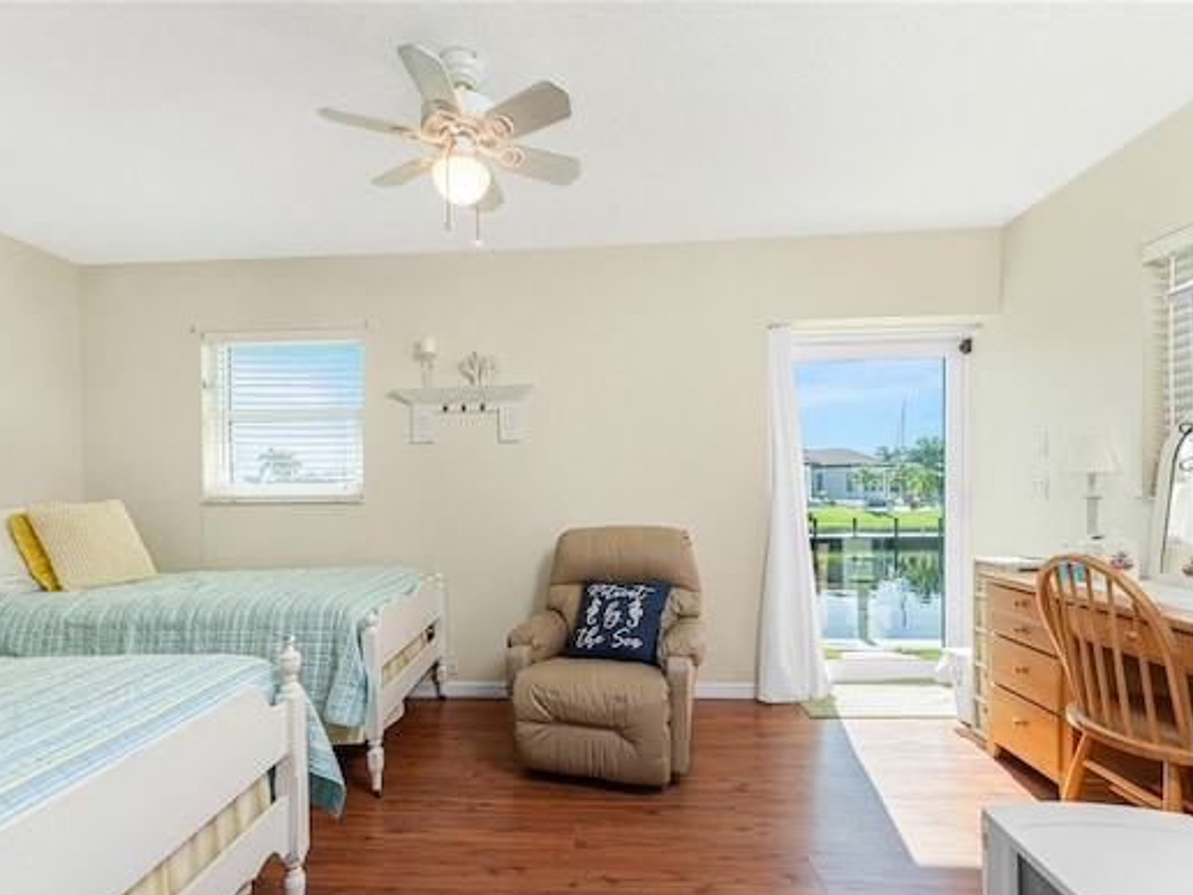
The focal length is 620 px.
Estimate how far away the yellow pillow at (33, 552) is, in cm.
285.5
